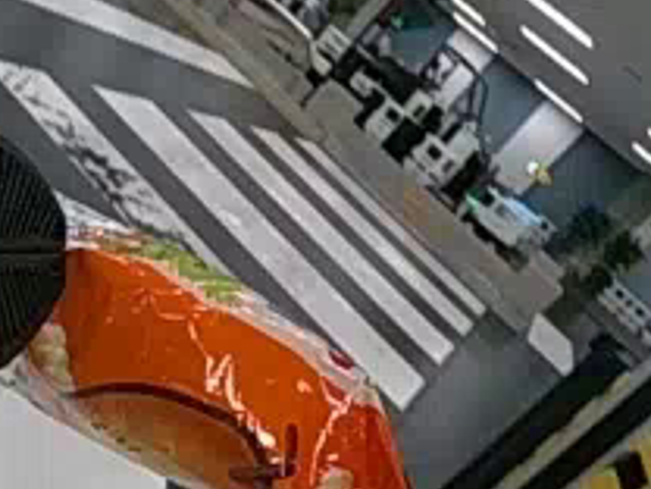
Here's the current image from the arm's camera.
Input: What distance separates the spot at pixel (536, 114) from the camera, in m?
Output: That's 14.689 m.
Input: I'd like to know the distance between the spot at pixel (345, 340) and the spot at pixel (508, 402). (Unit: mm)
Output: approx 1611 mm
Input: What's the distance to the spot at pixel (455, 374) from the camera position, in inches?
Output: That's 156.3 in.
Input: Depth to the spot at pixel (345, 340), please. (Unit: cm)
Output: The spot at pixel (345, 340) sits about 319.6 cm away.
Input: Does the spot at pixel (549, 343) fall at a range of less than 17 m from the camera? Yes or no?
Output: yes
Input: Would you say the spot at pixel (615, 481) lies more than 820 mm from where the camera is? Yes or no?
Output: yes
